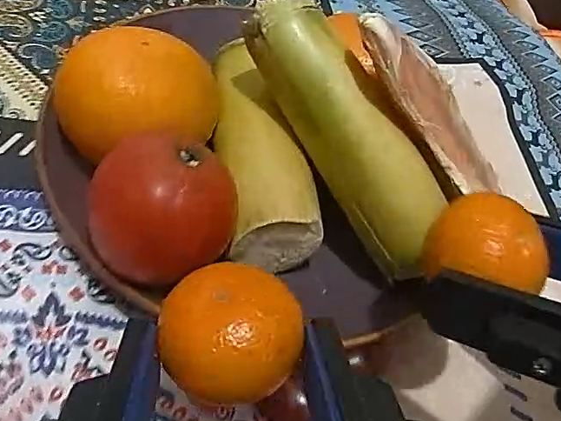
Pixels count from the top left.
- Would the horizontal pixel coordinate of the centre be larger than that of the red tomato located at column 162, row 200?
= yes
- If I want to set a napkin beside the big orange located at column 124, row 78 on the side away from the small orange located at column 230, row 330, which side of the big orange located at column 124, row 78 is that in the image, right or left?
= left
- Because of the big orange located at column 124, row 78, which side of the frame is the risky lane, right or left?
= left
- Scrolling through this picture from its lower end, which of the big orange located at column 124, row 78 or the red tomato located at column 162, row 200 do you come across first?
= the red tomato
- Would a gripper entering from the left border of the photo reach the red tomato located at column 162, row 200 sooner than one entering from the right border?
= yes
